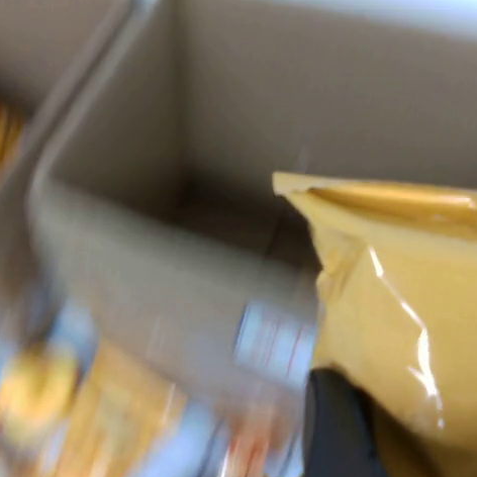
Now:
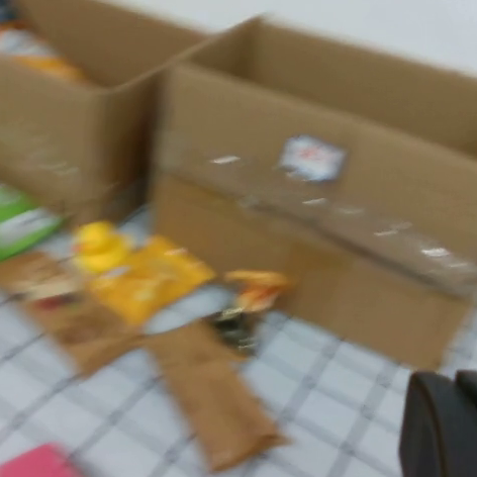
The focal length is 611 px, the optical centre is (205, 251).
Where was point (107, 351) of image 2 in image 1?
out of view
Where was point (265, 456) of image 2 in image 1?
out of view
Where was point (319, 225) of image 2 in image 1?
hidden
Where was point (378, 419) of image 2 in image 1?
out of view
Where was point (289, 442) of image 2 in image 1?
out of view
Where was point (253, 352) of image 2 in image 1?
out of view
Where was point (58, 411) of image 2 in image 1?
out of view
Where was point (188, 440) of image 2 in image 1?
out of view
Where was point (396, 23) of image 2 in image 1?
out of view
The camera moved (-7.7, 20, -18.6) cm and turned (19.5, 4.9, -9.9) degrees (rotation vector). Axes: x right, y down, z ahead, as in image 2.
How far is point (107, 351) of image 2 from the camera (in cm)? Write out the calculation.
In image 1: out of view, so can't triangulate
Depth by eye ≈ 44.9 cm
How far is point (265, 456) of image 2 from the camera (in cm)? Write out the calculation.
In image 1: out of view, so can't triangulate
Depth by eye ≈ 41.8 cm
